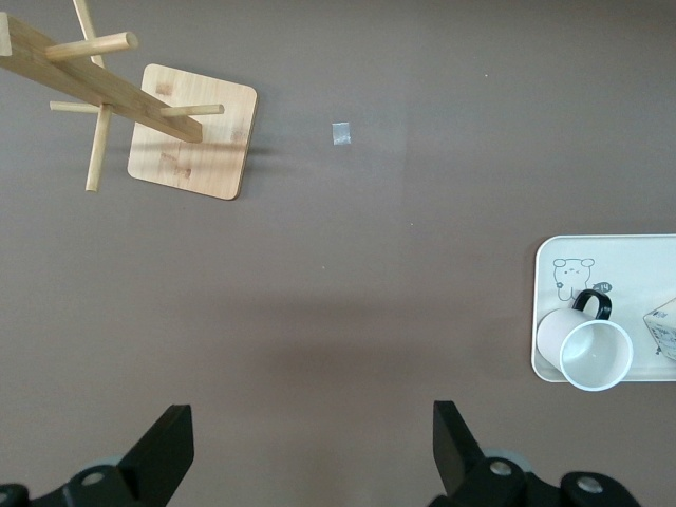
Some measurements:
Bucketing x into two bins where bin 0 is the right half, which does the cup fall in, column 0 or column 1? Column 0.
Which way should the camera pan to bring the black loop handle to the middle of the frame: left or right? Right.
